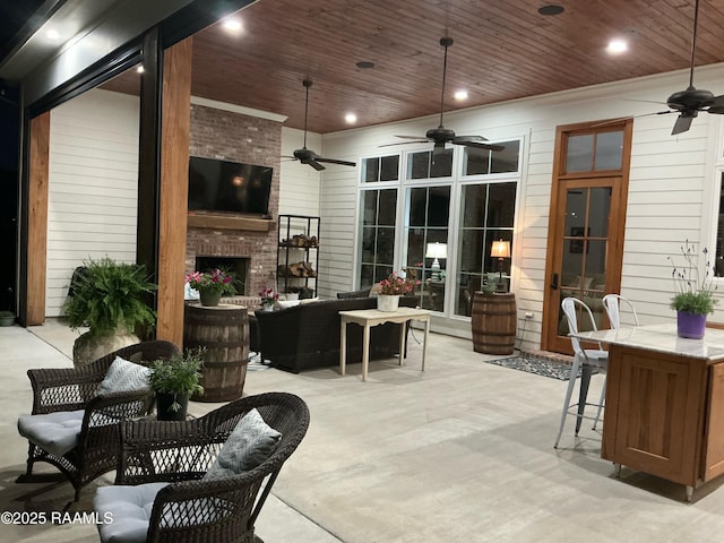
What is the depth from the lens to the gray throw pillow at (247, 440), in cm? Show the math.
Opposite edges: (260, 413), (204, 480)
Real size parallel to the image plane ≈ 33.0 cm
Size in the image = sqrt((260 - 204)^2 + (480 - 413)^2) = 87 px
Focal length ≈ 570 px
Distance = focal length * real size / size in the image = 570 * 33.0 / 87 = 216.2 cm
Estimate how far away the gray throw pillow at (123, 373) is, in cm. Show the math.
Opposite edges: (99, 384), (150, 384)
Real size parallel to the image plane ≈ 28.4 cm
Size in the image = 150 - 99 = 51 px
Distance = focal length * real size / size in the image = 570 * 28.4 / 51 = 317.4 cm
